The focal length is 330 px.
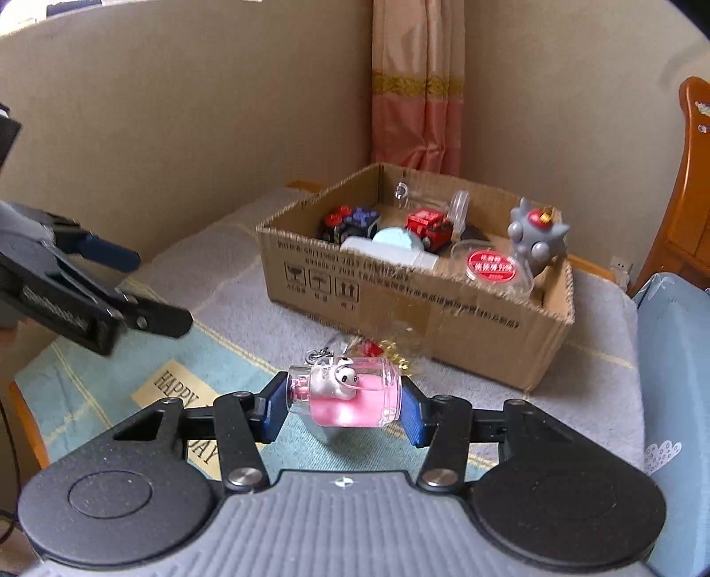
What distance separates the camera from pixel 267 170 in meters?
0.59

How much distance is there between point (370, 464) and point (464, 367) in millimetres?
104

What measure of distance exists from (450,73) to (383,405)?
0.84m

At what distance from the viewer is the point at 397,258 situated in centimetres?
26.6

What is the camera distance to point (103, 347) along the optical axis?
11.0cm

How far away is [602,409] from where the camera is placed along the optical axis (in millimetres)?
207

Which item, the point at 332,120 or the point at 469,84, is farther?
the point at 469,84

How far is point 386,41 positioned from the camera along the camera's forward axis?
585mm

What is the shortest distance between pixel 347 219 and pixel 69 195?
35.3 centimetres

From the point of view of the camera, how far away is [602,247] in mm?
843

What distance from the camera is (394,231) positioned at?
1.085 feet

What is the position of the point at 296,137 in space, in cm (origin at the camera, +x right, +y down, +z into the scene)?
(-9.7, -34.3, 61.5)

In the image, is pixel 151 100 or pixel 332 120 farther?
pixel 332 120

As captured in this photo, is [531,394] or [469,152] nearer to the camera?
[531,394]

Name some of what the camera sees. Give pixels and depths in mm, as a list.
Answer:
- cardboard box (444, 311): 220 mm

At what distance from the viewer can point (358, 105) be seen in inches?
29.26

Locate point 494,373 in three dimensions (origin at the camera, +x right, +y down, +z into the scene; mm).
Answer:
(114, 52, 229)

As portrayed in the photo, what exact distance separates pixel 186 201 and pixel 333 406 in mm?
461
